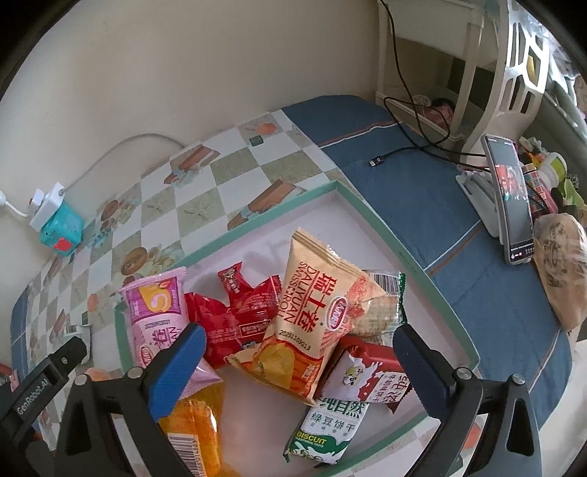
The actual distance between the spot at (x=452, y=184) and the spot at (x=322, y=290) is close to 0.28 metres.
Seen from the camera, the spot at (x=122, y=179) lies at a depth of 0.32 metres.
Relative to the camera, the spot at (x=452, y=184) sits at a depth of 0.25 metres.
The camera sees the spot at (x=322, y=290) at a depth of 0.12 metres.
The z-distance from the camera to the spot at (x=312, y=180) is 0.27 metres.
The z-distance from the camera to the spot at (x=355, y=125) is 0.33 metres.
Out of the spot at (x=257, y=444) and the spot at (x=412, y=347), the one further from the camera is the spot at (x=257, y=444).
